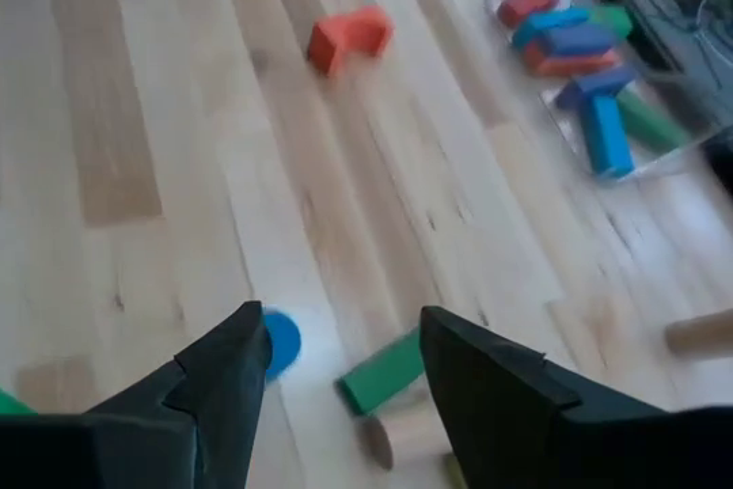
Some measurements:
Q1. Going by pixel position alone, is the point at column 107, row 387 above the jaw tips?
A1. no

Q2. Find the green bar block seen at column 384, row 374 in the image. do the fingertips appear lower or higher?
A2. higher

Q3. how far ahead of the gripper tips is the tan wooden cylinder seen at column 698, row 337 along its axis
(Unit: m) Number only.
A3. 0.167

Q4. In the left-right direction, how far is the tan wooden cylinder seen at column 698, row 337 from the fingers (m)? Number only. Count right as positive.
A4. +0.260

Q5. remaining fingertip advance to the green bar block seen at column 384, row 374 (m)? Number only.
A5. 0.117

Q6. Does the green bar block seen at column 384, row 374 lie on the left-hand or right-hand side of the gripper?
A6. right

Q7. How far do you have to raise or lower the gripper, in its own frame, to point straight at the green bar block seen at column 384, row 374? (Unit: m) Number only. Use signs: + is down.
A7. +0.103

